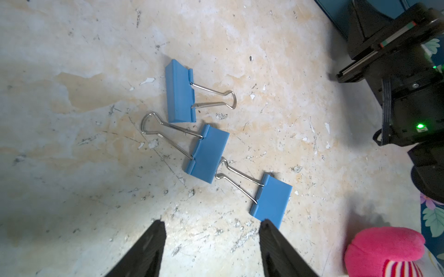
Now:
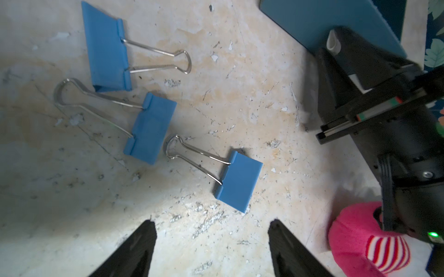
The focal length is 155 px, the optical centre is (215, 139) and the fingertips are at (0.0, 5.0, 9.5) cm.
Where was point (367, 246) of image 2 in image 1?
[383, 270]
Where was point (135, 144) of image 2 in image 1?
[195, 165]
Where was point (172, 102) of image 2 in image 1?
[226, 132]
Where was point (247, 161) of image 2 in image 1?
[278, 183]
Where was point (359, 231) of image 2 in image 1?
[375, 254]
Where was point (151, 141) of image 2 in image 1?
[208, 163]
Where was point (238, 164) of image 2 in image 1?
[271, 186]
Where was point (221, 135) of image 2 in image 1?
[256, 160]
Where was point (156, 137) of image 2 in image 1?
[213, 160]
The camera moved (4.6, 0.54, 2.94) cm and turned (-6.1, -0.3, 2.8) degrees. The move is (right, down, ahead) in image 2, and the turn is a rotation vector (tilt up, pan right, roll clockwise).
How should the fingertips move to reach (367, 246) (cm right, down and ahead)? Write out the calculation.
Same point in image 1: (383, 270)
Lens distortion: small, but non-square pixels can throw off triangulation
Depth ~ 20.3 cm
Right of the camera ~ 20.0 cm
Down from the camera ~ 13.2 cm
From the fingertips = (right, down, depth) - fingertips = (20.0, 13.2, 20.3) - (0.0, 5.0, 9.5) = (20.0, 8.2, 10.8) cm
Between the fingers? no
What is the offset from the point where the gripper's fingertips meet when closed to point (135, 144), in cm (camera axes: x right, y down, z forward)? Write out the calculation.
Same point in image 1: (195, 165)
Lens distortion: small
Corrected for the turn = (195, 165) rotated by (6.1, 0.3, -2.8) degrees = (197, 149)
Shift in x = 197 - 135 = 62 px
Pixels from centre = 197 - 215 = -18 px
Depth = (focal length * move right - pixels from centre * move ahead) / shift = (155 * 4.6 - (-18) * 2.94) / 62 = (713 - (-52.92)) / 62 = 765.92 / 62 = 12.4 cm
Right of the camera = (x - centre x) * depth / focal length = (135 - 215) * 12.4 / 155 = -6.4 cm
Down from the camera = (y - centre y) * depth / focal length = (144 - 139) * 12.4 / 155 = 0.4 cm
From the fingertips = (right, down, depth) - fingertips = (-6.4, 0.4, 12.4) - (0.0, 5.0, 9.5) = (-6.4, -4.6, 2.9) cm
Between the fingers? no
